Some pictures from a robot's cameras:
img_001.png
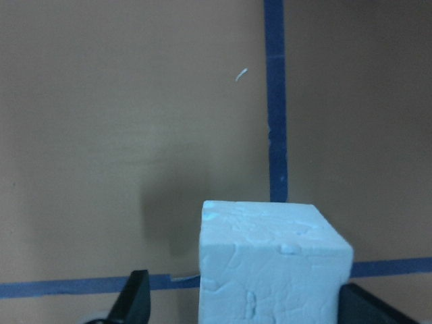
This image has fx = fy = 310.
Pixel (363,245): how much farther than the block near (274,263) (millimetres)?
61
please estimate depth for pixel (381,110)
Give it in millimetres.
167
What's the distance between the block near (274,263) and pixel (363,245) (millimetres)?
88
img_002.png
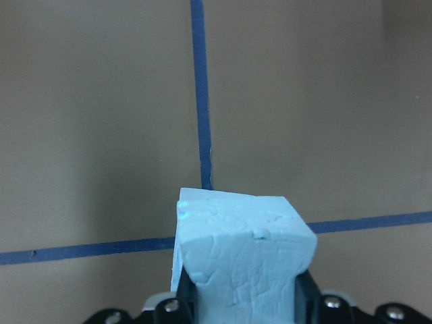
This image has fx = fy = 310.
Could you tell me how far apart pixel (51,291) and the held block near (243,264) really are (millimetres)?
191
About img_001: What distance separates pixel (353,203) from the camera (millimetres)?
176
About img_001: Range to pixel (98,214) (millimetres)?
176
